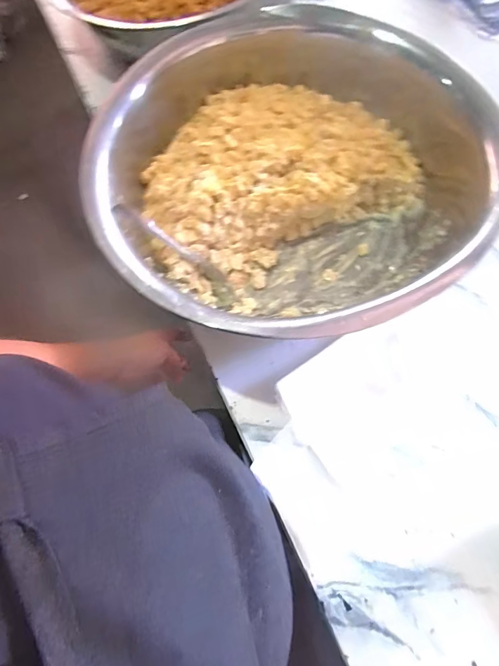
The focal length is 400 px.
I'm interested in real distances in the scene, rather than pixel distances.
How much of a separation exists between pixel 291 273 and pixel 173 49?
0.408 m

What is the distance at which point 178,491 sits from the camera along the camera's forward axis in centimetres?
23.6

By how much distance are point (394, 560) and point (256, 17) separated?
81.7cm

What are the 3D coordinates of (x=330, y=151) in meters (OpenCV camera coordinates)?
(0.125, -0.280, 0.588)

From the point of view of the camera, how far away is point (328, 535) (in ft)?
1.763

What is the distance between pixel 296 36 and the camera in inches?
25.30

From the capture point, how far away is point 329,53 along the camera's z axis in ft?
2.186

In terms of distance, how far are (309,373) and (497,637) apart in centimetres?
36.3

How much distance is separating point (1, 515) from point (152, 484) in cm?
7.3

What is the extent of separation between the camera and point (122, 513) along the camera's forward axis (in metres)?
0.203

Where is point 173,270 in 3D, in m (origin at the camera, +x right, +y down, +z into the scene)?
(-0.110, -0.092, 0.573)

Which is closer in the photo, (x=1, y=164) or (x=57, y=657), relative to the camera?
(x=57, y=657)

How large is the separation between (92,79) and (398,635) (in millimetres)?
1079

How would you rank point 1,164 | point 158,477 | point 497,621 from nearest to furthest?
1. point 158,477
2. point 497,621
3. point 1,164

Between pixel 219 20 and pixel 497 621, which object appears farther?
pixel 219 20

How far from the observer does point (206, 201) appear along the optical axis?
1.848 feet

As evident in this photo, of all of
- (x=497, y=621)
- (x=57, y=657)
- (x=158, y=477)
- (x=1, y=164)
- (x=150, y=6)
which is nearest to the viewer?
(x=57, y=657)

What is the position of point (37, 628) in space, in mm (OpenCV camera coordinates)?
(-78, 107, 161)

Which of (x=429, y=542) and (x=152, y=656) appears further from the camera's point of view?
(x=429, y=542)

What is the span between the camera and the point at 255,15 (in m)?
0.608

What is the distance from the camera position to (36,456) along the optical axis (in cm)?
19.2

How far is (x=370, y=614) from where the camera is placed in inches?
19.95

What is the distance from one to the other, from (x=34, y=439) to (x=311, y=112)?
625 millimetres
